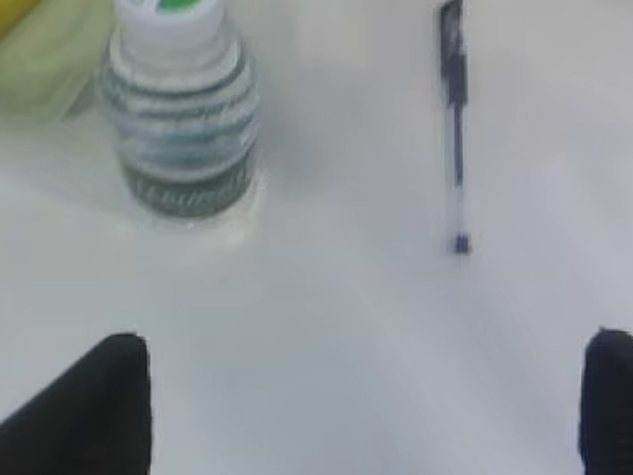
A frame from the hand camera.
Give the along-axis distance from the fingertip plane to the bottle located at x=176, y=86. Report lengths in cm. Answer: 16.4 centimetres
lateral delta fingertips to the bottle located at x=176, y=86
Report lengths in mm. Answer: left 61 millimetres
